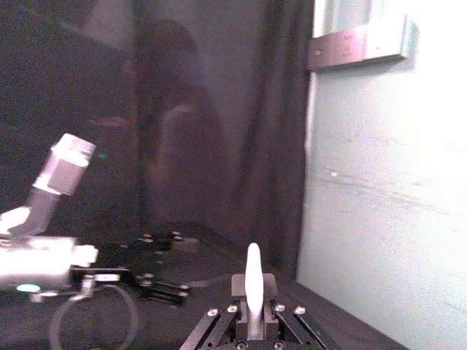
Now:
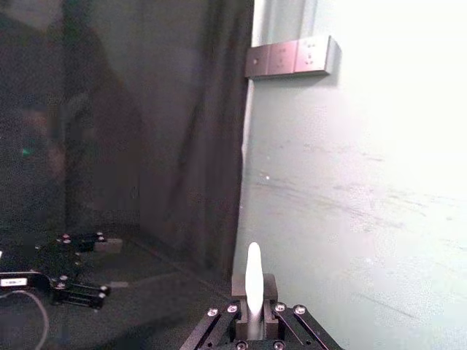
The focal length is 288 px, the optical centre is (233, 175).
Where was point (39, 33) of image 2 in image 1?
[114, 47]
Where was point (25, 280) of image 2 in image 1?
[117, 276]
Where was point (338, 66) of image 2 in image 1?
[415, 48]
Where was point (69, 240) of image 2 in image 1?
[151, 240]
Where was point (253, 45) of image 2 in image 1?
[315, 36]
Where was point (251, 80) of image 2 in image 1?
[313, 72]
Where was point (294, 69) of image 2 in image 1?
[363, 56]
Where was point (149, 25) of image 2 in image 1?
[209, 27]
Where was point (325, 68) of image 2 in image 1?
[400, 52]
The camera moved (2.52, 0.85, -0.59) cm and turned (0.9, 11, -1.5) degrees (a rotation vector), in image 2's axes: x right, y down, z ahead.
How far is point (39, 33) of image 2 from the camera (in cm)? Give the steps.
Same point in image 1: (114, 47)
Lens distortion: small
With the camera's turn undone = (114, 47) rotated by (-0.9, -11, 1.5) degrees = (48, 35)
Shift in x = 48 - 39 = 9 px, too small to triangulate
Depth by eye: about 65.1 cm
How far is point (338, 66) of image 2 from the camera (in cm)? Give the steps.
Same point in image 1: (415, 48)
Lens distortion: small
With the camera's turn undone = (415, 48) rotated by (-0.9, -11, 1.5) degrees = (347, 69)
Shift in x = 347 - 338 = 9 px, too small to triangulate
Depth by eye: about 72.5 cm
